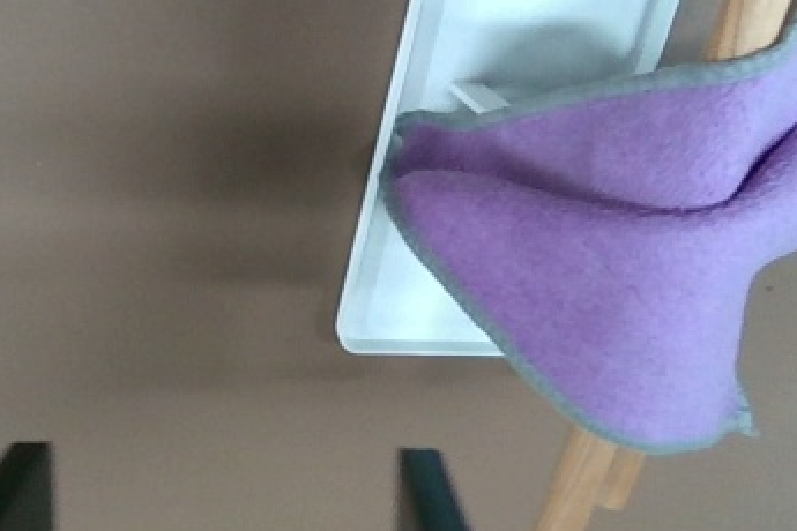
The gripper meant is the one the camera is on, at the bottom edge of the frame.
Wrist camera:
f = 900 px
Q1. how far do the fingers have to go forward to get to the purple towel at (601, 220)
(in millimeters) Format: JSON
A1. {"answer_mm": 85}

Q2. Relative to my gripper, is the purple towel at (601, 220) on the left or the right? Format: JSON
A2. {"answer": "right"}

